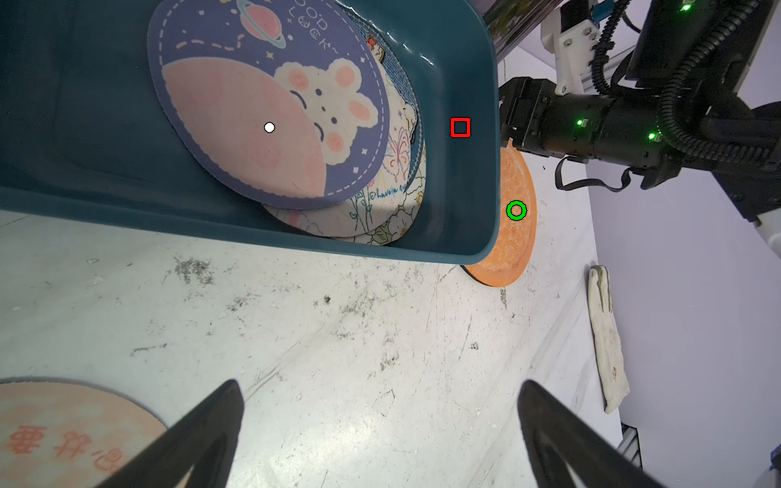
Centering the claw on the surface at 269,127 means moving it 8.4 centimeters left and 6.7 centimeters up.
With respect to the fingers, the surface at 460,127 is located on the right.
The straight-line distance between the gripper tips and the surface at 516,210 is 37.7 centimeters.
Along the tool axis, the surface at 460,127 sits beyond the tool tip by 27.0 centimeters.
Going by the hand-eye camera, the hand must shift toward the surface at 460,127 up.
